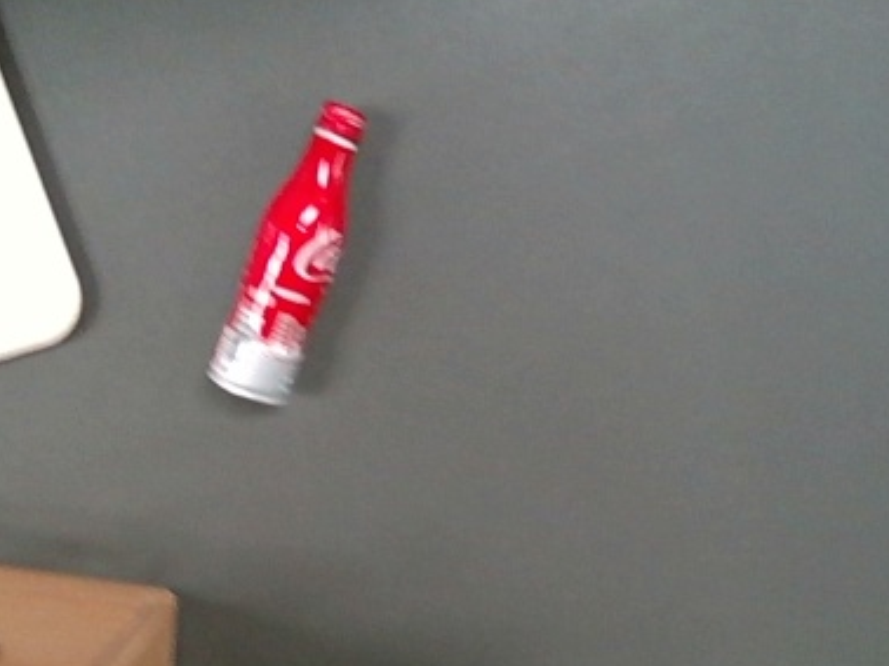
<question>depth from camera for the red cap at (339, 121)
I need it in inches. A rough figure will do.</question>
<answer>Somewhere near 21 inches.</answer>
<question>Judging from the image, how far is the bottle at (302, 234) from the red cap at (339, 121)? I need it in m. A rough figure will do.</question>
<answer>Estimated: 0.07 metres.</answer>
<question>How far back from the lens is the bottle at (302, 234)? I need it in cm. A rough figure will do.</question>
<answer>55 centimetres, roughly.</answer>
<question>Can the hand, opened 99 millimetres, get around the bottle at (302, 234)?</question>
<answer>Yes.</answer>
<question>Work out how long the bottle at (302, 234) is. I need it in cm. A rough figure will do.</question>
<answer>19 centimetres or so.</answer>
